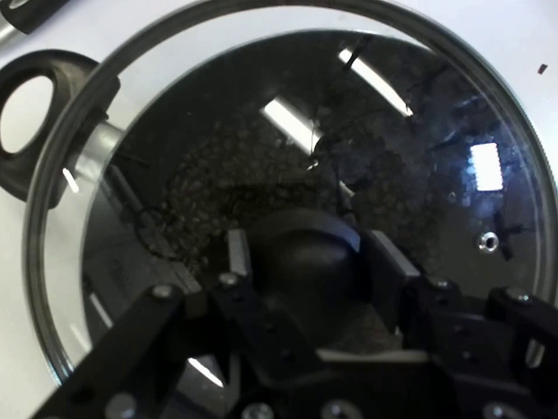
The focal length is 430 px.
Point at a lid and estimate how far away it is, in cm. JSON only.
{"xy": [333, 111], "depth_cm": 21.4}
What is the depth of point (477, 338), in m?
0.096
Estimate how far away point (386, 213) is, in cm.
21.1
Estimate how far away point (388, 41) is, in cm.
21.6
